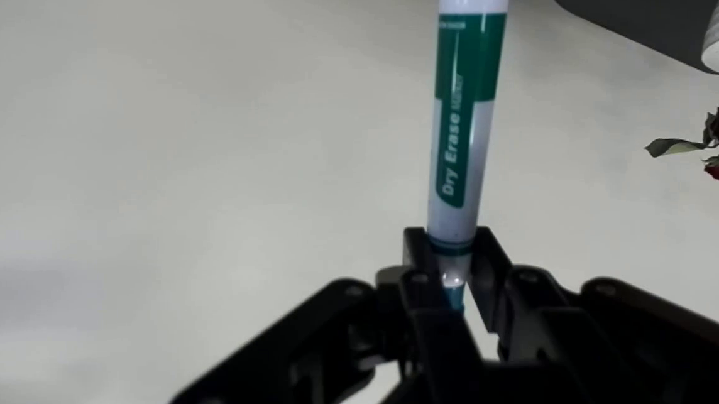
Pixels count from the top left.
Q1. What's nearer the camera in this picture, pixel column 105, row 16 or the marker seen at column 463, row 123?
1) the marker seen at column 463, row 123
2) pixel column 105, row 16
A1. 1

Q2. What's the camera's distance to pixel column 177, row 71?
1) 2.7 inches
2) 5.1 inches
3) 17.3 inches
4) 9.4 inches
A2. 3

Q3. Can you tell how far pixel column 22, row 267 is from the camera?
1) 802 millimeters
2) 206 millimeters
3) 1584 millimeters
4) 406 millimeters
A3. 4

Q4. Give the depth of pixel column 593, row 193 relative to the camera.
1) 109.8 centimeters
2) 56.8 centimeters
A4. 2

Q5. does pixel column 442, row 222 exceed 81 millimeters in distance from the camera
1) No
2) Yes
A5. 2

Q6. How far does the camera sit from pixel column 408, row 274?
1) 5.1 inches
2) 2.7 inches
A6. 1

